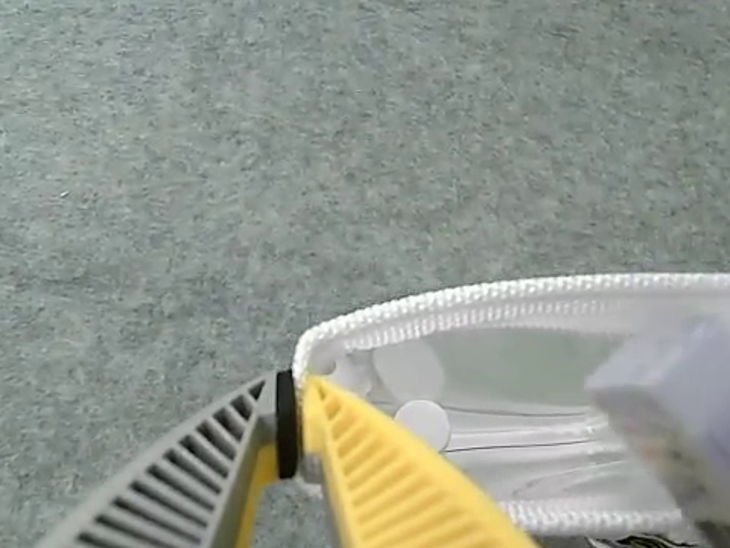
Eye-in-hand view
What distance is the surface at (406, 232) from the camera at in cm?

Looking through the camera, the surface at (406, 232) is about 32.5 cm away.

So how far away from us is the surface at (650, 194) in this picture in cm?

The surface at (650, 194) appears at a camera distance of 34.9 cm.

Need depth of the surface at (460, 11) from the camera. I need it in cm.

Measured from the camera, the surface at (460, 11) is 36.5 cm away.

Find the depth of the surface at (435, 408). I need it in cm.

Looking through the camera, the surface at (435, 408) is about 15.7 cm away.

Depth to the surface at (46, 515), please. I need it in cm.

The range from the camera to the surface at (46, 515) is 26.8 cm.

The surface at (406, 232) to the surface at (650, 194), how far in cm?

As the crow flies, the surface at (406, 232) to the surface at (650, 194) is 12.3 cm.

